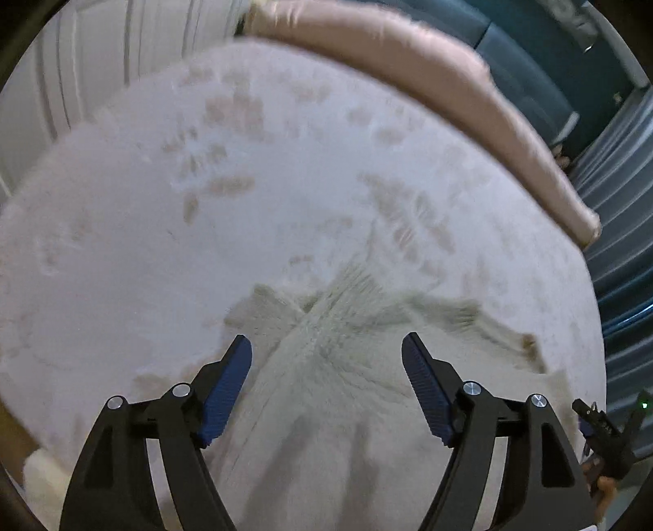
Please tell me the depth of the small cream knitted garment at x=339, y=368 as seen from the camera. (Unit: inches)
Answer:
7in
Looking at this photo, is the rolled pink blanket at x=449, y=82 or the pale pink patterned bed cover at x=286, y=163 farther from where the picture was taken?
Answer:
The rolled pink blanket
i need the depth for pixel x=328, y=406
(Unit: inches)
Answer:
6in
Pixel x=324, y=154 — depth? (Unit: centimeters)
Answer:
27cm
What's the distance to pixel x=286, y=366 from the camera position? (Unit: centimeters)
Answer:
16cm
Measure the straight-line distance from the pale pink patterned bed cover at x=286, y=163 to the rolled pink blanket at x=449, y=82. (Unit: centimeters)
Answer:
59cm
